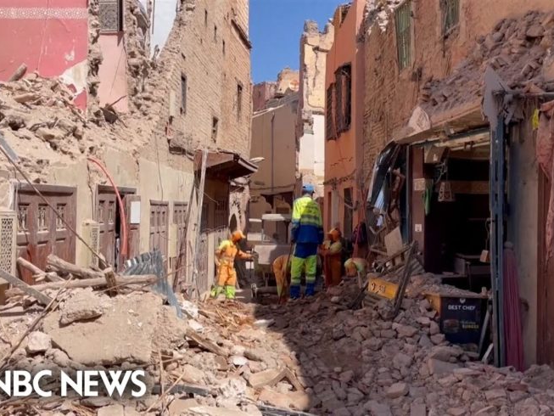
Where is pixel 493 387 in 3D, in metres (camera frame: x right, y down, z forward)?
(1.98, 1.64, 5.02)

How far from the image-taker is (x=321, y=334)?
25.7ft

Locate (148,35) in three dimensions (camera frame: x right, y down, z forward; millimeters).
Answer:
(-2439, -3288, 10510)

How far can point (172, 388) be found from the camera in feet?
14.4

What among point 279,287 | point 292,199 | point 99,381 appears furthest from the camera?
point 292,199

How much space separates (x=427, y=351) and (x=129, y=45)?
6673mm

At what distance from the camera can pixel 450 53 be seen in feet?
26.7

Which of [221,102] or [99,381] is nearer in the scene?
[99,381]

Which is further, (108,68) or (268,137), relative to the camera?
(268,137)

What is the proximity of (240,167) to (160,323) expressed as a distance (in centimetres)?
842

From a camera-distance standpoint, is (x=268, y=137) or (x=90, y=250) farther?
(x=268, y=137)

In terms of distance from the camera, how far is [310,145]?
24388 millimetres

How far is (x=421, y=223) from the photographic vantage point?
8417mm

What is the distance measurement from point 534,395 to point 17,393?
4.14 m

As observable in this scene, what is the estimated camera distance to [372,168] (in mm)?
12379

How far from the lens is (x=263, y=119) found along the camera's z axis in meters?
29.6

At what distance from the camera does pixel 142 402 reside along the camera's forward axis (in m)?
4.09

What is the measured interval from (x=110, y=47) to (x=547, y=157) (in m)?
6.83

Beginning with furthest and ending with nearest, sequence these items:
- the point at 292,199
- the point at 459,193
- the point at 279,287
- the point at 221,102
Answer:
the point at 292,199
the point at 221,102
the point at 279,287
the point at 459,193

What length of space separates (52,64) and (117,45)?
5.75 ft

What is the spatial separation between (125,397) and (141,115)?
597 cm

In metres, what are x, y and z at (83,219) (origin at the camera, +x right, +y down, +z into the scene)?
(-2.15, 0.13, 6.14)

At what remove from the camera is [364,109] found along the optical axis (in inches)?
530
